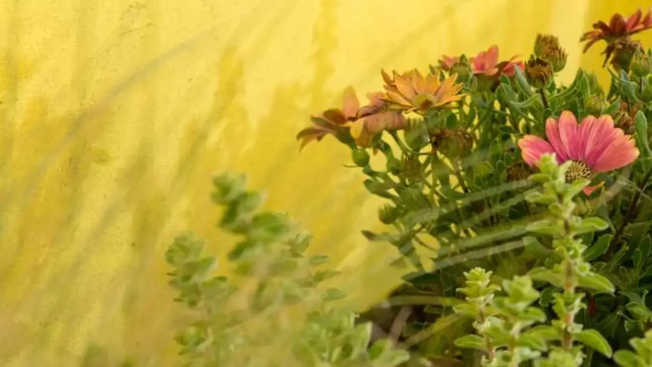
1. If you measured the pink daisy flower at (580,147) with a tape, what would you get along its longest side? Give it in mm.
Roughly 57 mm
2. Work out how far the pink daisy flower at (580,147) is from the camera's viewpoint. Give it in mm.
Roughly 967 mm
